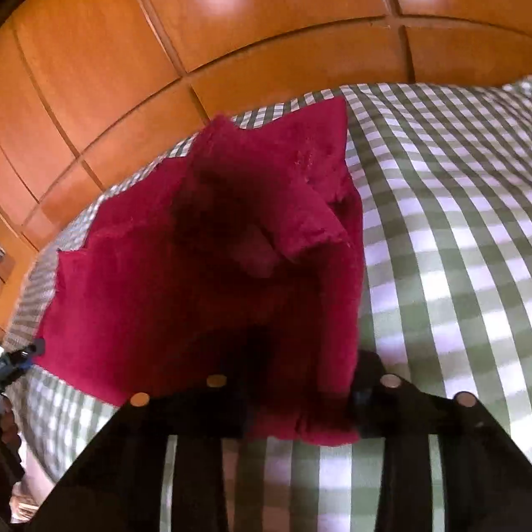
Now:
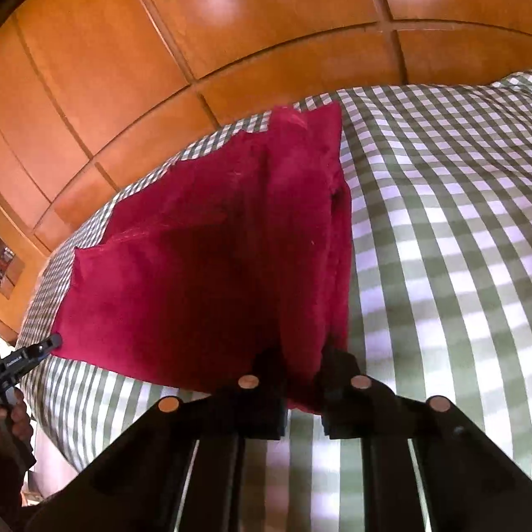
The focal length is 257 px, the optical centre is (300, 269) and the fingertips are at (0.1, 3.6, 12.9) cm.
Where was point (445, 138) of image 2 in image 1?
[462, 143]
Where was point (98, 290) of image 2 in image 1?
[80, 296]
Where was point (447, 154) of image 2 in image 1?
[467, 162]
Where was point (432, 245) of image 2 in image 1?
[461, 277]
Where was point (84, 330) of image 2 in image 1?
[66, 340]
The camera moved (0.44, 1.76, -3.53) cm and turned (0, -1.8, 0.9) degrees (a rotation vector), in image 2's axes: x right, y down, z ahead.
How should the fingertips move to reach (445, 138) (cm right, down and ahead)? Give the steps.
Match in image 1: (462, 143)
Lens distortion: too large to triangulate
Estimated depth ≈ 22.9 cm
Right of the camera ≈ 16.4 cm
Down from the camera ≈ -14.7 cm
From the fingertips = (right, down, depth) − fingertips = (16.4, -14.7, 22.9) − (0.1, 3.6, 12.9) = (16.3, -18.3, 10.0) cm
Between the fingers? no
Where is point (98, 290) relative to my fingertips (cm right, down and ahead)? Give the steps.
Match in image 1: (80, 296)
Lens distortion: too large to triangulate
Estimated depth ≈ 23.2 cm
Right of the camera ≈ -23.8 cm
Down from the camera ≈ 2.5 cm
From the fingertips = (right, down, depth) − fingertips = (-23.8, 2.5, 23.2) − (0.1, 3.6, 12.9) = (-23.9, -1.1, 10.3) cm
Between the fingers? no
